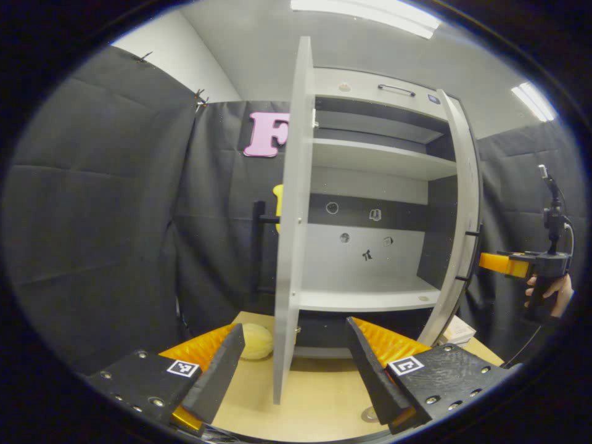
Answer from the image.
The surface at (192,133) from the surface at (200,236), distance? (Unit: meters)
0.672
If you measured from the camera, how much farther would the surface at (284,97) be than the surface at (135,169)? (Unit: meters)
1.643
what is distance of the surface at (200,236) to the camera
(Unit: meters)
0.883
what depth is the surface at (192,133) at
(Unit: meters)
0.909
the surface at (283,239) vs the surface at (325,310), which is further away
surface at (325,310)
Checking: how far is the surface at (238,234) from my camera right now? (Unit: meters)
0.925
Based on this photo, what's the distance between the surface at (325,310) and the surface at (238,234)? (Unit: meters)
0.619
